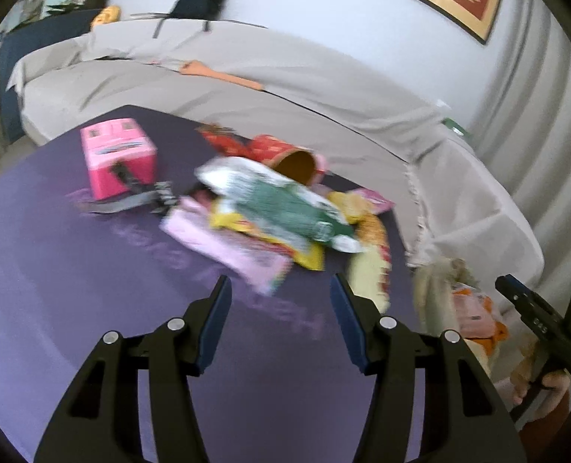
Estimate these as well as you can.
the surface at <264, 36> camera distance:
686 millimeters
the surface at <308, 63> camera distance:
720 millimeters
the surface at <113, 150> camera distance:
173 millimeters
the surface at <140, 388> camera distance:
98 millimeters
